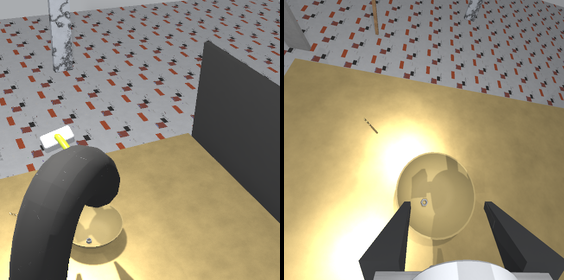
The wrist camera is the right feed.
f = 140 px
Which is farther out, the nut @ (426, 203) or the spot at (366, 134)?
Answer:
the spot at (366, 134)
Which is farther out, the spot at (422, 207) or the spot at (360, 57)?
Answer:
the spot at (360, 57)
Which is farther out, the spot at (363, 55) or the spot at (387, 190)?
Answer:
the spot at (363, 55)
Which is farther out, the spot at (382, 55) or the bowl @ (439, 193)?
Answer:
the spot at (382, 55)
Depth reading at the spot at (559, 156)?
Answer:
16.8 inches
How far do you reckon the bowl @ (439, 193) is from the nut @ (426, 203)?
Answer:
1.5 inches
Kindly provide the distance between the spot at (387, 190) and the spot at (366, 134).
Answer:
5.5 inches
